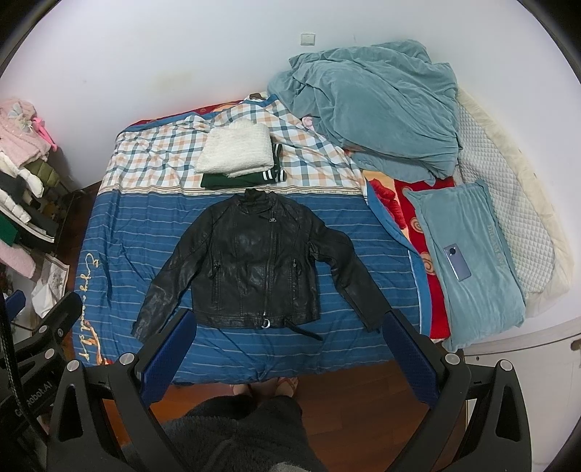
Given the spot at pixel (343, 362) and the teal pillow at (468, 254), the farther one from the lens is the teal pillow at (468, 254).
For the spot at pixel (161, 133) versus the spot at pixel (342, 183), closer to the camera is the spot at pixel (342, 183).
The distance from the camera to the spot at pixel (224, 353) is 21.1in.
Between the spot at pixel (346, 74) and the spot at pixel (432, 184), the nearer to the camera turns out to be the spot at pixel (346, 74).
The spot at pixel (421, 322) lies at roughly 23.9in from the camera.
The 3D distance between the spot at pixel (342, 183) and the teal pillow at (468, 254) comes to 22.1in.
